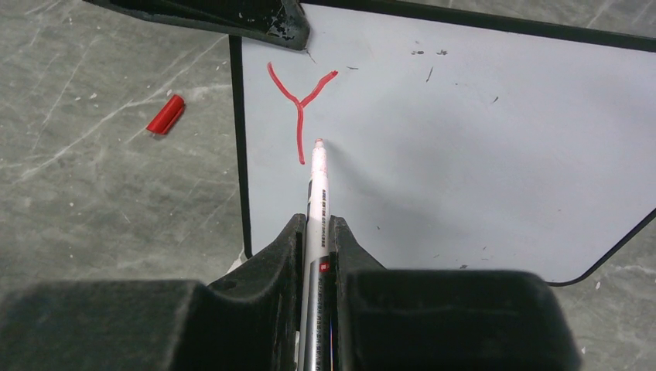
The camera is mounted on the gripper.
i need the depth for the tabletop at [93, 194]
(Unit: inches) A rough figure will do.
12 in
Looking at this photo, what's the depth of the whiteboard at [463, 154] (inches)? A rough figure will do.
8 in
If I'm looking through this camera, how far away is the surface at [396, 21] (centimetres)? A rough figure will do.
16 cm
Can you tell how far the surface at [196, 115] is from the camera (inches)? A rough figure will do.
13 in
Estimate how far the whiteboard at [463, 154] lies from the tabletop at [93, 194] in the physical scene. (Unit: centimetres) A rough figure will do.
31 cm
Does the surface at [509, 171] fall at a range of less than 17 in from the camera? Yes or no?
yes
